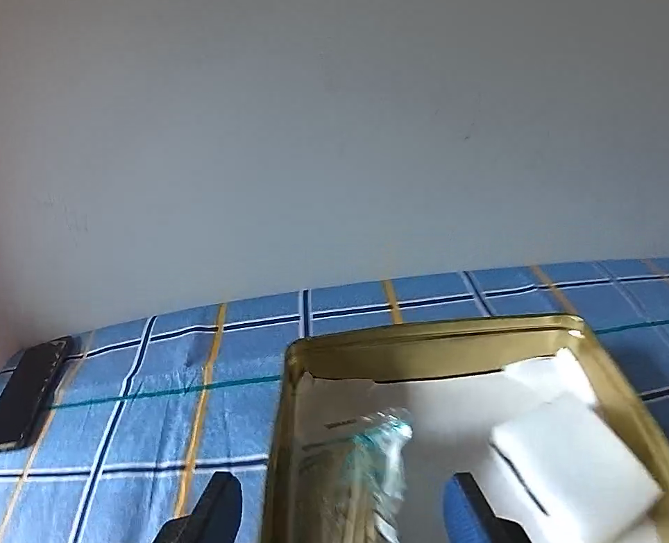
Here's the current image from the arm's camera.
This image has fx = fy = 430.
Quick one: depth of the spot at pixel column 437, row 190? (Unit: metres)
about 0.411 metres
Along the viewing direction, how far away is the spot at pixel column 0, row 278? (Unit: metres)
about 0.390 metres
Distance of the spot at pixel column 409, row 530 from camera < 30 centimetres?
yes
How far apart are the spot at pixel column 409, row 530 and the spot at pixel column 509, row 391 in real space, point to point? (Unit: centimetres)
about 12.6 centimetres
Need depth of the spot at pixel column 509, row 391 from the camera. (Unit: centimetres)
about 27.0 centimetres
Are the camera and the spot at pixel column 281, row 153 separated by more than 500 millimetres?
no
